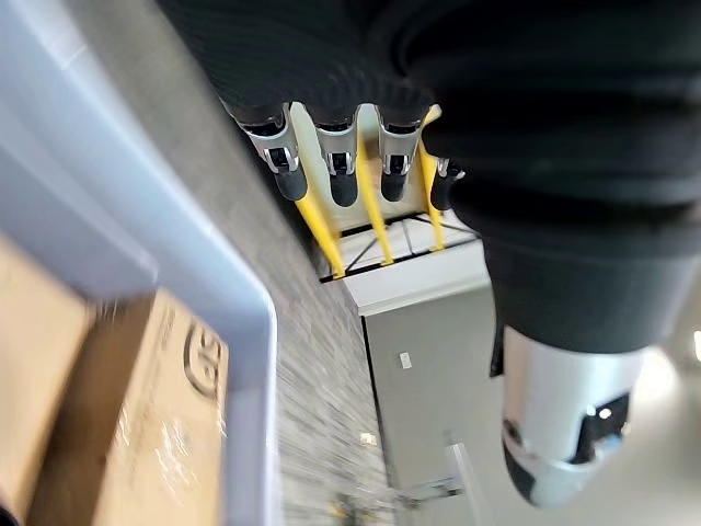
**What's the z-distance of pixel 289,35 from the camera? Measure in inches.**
Approx. 2.5 inches.

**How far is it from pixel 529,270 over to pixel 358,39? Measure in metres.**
Approx. 0.050 metres.

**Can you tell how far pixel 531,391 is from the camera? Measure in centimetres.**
Approx. 7.4 centimetres.

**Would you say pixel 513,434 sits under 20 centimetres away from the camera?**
Yep.

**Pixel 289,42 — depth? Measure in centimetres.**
Approx. 6.4 centimetres.

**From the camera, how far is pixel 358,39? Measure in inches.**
Approx. 2.3 inches.

